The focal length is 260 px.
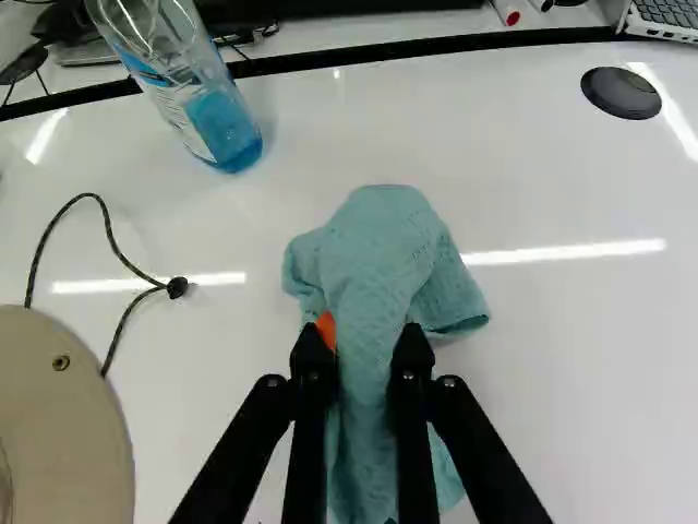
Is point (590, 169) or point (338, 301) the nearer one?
point (338, 301)

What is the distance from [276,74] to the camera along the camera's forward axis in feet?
1.086

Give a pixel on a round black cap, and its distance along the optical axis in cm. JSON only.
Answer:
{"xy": [622, 95], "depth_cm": 28.4}

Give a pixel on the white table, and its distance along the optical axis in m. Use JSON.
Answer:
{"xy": [556, 382], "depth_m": 0.188}

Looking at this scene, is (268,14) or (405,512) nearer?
(405,512)

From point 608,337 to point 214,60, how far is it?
367 mm

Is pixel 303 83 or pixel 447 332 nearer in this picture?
pixel 447 332

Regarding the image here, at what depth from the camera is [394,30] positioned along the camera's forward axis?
0.346m

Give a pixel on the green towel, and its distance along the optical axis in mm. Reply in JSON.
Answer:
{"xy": [376, 268], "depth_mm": 121}

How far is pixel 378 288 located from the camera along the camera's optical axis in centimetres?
11.7

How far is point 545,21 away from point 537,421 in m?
0.479

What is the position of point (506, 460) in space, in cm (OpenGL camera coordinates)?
(5.3, -6.7, -9.0)

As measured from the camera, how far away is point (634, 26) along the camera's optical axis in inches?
12.02

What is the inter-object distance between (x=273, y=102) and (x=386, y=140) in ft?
0.491

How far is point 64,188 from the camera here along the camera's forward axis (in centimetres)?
28.2

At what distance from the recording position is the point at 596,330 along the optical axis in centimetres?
19.9

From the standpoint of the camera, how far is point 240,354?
0.679ft

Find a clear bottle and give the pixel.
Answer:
[197,92]

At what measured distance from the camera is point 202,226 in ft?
0.831

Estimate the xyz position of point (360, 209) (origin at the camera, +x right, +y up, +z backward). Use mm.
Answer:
(1, 33, -140)

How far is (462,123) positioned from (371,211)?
0.728ft
